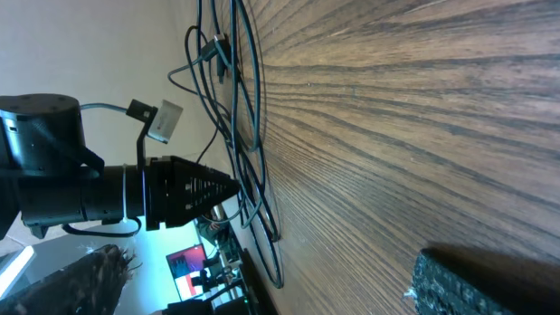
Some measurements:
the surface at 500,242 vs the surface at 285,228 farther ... surface at 285,228
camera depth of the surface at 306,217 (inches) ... 7.8
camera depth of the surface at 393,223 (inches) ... 4.3
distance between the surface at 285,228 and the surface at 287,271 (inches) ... 2.4
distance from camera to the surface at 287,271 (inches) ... 11.6
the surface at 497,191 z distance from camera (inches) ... 2.7
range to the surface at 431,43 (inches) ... 2.9
